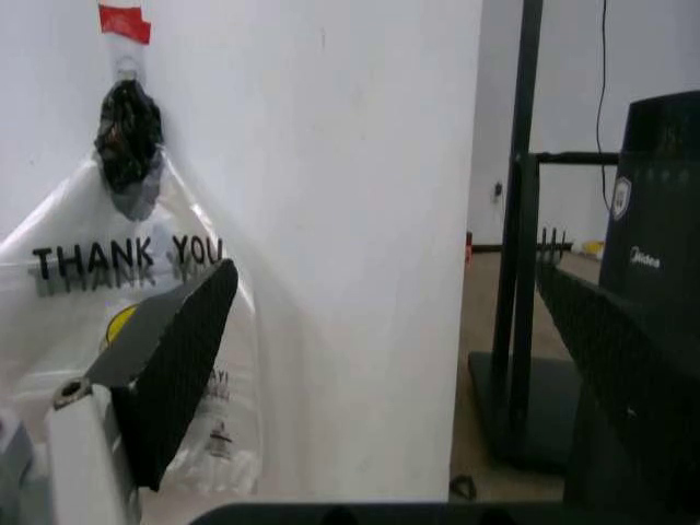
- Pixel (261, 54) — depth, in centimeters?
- I'd estimate 50.0 cm.
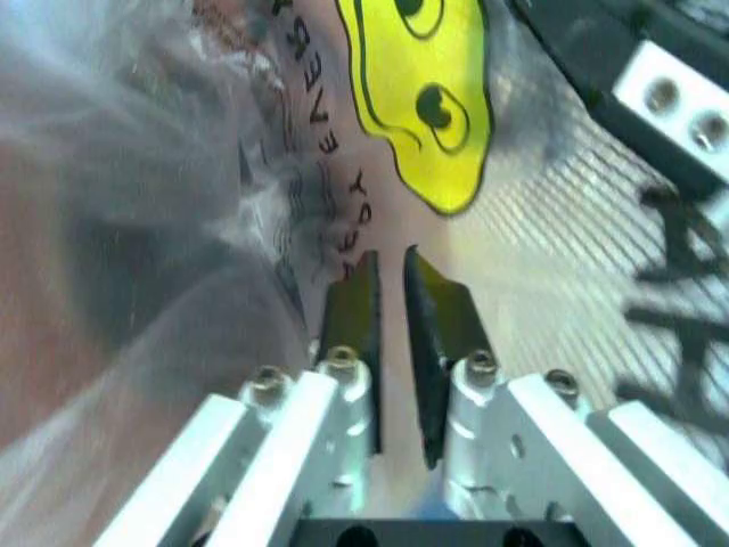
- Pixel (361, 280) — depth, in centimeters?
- I'd estimate 12.3 cm.
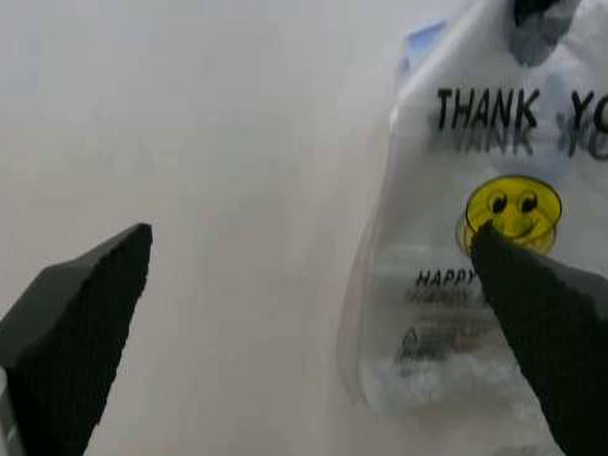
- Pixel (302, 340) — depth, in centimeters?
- I'd estimate 52.9 cm.
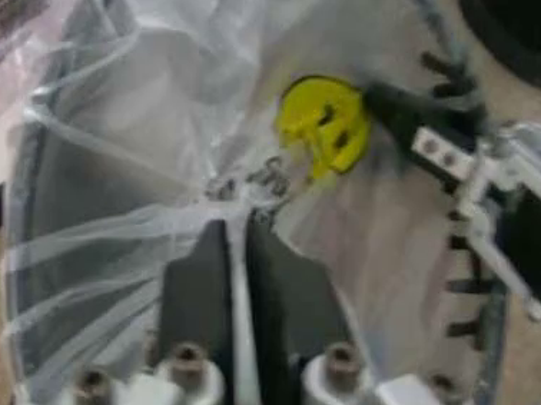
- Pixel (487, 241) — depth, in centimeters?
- I'd estimate 23.1 cm.
